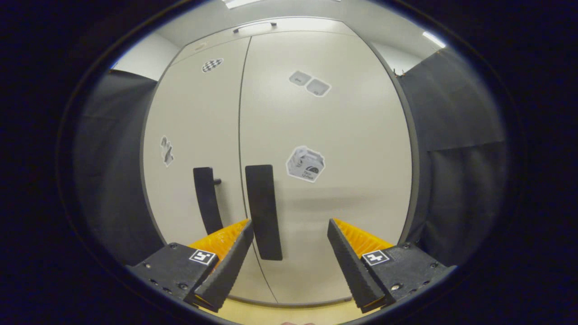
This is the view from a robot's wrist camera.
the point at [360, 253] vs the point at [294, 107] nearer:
The point at [360, 253]
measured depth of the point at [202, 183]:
15.4 cm
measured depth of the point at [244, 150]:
18.6 cm
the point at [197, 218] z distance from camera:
19.6 cm
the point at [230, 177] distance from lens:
19.1 cm
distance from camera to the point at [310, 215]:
18.4 cm
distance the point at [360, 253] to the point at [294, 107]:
19.5 cm
